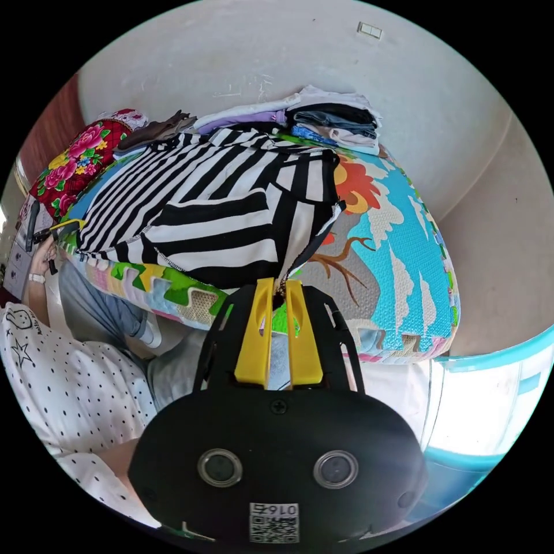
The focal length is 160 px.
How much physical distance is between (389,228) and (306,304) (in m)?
0.359

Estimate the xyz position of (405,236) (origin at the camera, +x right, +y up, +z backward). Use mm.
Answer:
(306, 110, -313)

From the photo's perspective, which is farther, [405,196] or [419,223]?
[405,196]

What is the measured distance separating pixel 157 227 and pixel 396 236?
0.523 m

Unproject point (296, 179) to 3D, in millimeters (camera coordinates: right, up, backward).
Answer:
(46, 258, -362)

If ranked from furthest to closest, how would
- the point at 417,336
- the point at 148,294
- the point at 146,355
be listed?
1. the point at 146,355
2. the point at 148,294
3. the point at 417,336

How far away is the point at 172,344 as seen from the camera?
81.6 centimetres

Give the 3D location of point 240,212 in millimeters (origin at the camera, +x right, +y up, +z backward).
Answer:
(-73, 135, -293)

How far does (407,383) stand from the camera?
0.835 metres

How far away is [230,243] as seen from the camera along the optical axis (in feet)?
0.864

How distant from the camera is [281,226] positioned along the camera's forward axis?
284mm

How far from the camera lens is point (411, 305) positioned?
0.246m

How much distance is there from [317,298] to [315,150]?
1.698ft

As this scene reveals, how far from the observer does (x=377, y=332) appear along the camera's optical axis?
257 mm

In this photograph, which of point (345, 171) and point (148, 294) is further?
point (345, 171)

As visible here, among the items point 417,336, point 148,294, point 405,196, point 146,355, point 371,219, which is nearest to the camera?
point 417,336

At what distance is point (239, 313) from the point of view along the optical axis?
87mm

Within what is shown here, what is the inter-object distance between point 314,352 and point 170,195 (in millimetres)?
463

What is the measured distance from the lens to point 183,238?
0.263 metres

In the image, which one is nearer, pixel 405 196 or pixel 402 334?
pixel 402 334

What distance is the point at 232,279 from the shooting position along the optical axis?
238 millimetres

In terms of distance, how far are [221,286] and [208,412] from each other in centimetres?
20.8

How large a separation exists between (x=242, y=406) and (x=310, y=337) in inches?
1.73
